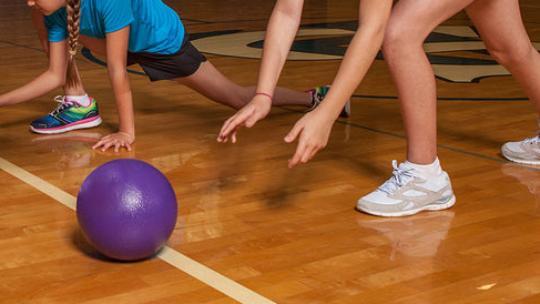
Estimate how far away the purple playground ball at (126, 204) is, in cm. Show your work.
Endpoints: (126, 158), (126, 261)
Actual size ~ 26.6 cm
Apparent size = 261 - 158 = 103 px
Focal length ~ 900 px
Depth = focal length * actual size / apparent size = 900 * 26.6 / 103 = 232.4 cm
